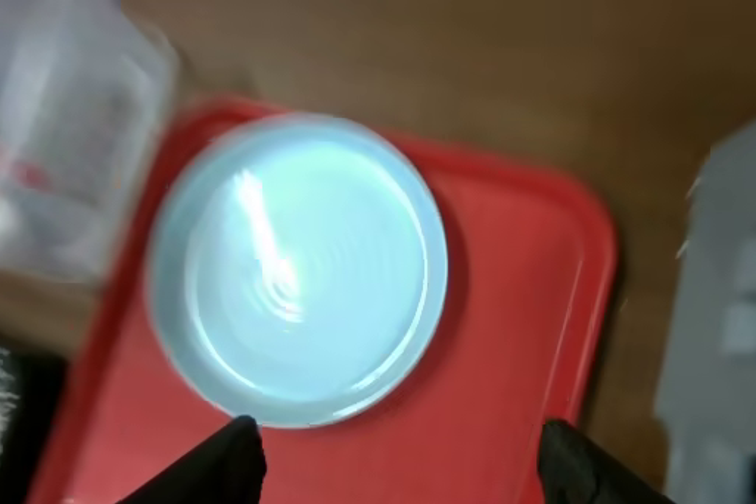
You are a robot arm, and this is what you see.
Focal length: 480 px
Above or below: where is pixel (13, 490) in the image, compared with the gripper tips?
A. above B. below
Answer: B
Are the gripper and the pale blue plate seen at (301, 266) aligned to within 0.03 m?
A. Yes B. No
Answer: B
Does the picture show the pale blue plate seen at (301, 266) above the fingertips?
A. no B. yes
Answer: B
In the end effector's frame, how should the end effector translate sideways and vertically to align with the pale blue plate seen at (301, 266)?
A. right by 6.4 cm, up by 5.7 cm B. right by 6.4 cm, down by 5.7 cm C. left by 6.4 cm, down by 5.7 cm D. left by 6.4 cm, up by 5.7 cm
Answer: C
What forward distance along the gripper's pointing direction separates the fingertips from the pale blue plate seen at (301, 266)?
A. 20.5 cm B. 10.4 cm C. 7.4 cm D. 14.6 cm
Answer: A
